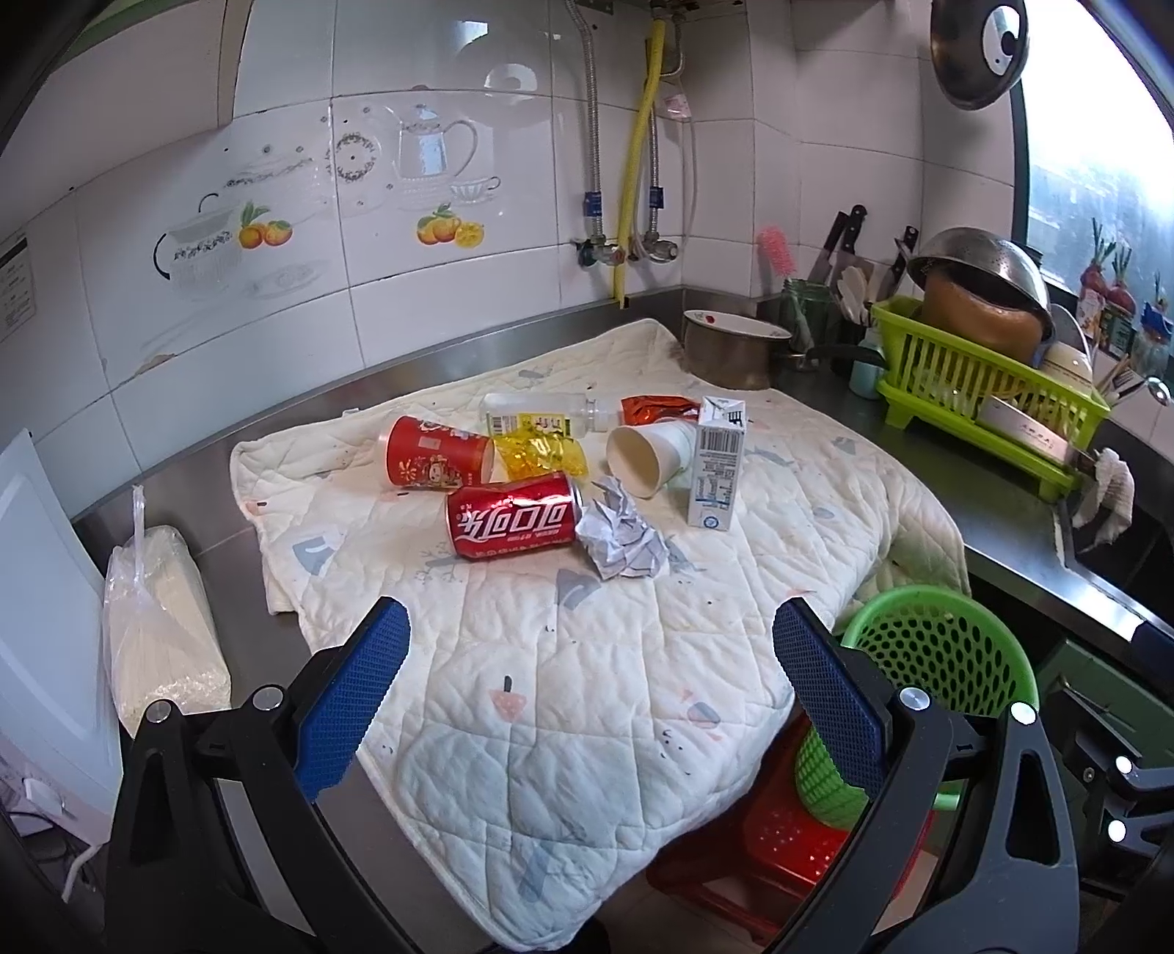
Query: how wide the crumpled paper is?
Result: 8.0 cm
